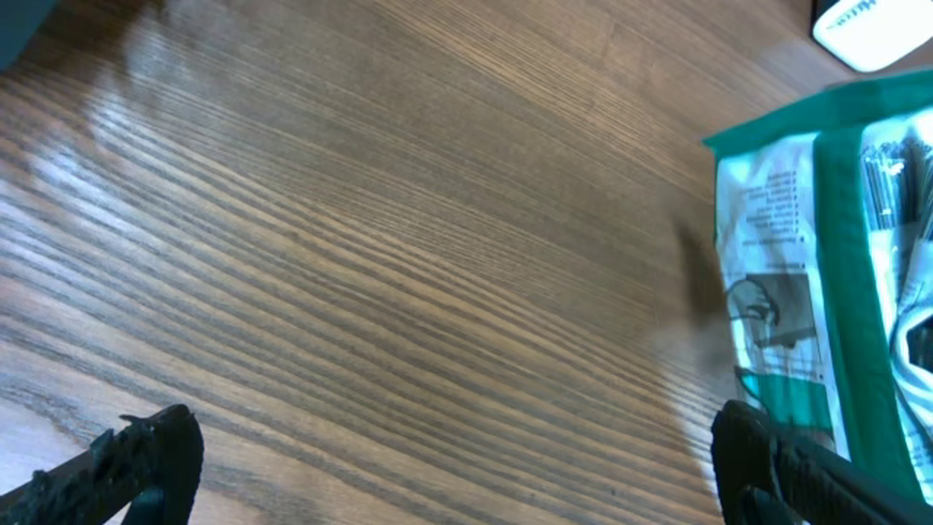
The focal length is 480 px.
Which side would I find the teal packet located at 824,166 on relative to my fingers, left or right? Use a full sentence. The teal packet located at 824,166 is positioned to the gripper's right.
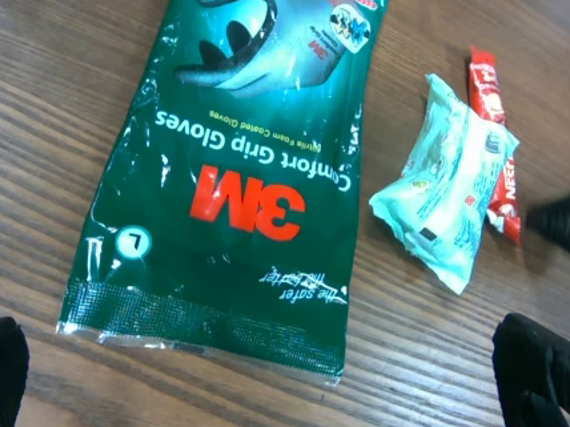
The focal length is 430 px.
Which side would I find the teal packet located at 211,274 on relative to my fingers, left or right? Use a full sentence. The teal packet located at 211,274 is positioned to the gripper's left.
